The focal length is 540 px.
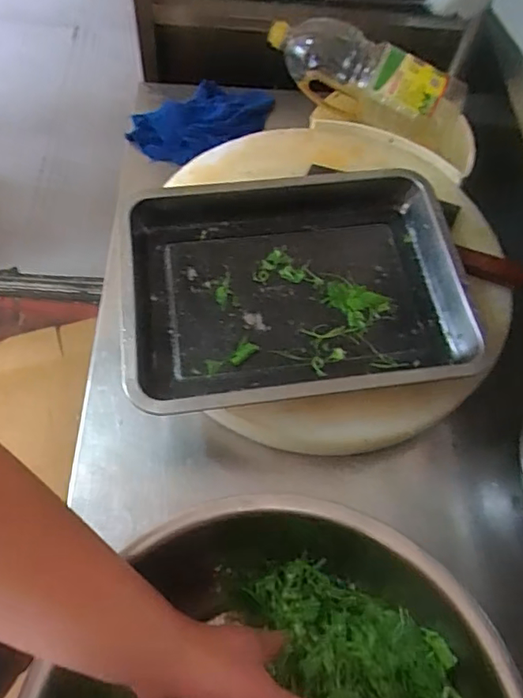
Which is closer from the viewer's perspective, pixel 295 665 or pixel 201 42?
pixel 295 665

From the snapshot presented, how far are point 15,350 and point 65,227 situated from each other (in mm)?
455

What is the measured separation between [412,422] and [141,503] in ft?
1.035

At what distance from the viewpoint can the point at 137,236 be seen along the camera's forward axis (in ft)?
2.227

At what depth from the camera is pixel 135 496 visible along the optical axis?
619 mm

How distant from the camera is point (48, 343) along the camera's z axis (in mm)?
1558

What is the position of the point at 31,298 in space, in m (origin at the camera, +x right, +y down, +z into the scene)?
(-0.706, -0.156, 1.660)

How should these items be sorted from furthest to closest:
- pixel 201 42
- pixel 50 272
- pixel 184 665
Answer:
pixel 50 272 > pixel 201 42 > pixel 184 665

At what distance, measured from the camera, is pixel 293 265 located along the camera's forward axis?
66.9 centimetres

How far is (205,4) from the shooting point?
867 millimetres

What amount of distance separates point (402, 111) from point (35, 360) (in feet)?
3.886

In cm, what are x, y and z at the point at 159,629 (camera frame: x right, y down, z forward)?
(-7.2, 19.8, 38.4)

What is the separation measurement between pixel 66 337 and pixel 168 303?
101.8 cm

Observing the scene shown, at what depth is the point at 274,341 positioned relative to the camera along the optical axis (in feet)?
2.043

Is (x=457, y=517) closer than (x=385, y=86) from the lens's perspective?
Yes

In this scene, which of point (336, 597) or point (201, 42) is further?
point (201, 42)

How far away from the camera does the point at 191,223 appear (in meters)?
0.686

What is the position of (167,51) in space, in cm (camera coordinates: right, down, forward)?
(-17.4, -54.7, 98.9)

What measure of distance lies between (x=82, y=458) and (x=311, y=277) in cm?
34.3

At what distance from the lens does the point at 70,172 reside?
184.4 cm

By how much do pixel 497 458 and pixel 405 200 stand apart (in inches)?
13.22

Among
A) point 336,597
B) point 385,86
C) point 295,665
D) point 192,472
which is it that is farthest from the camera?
point 385,86

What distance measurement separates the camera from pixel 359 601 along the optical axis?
53.1 centimetres
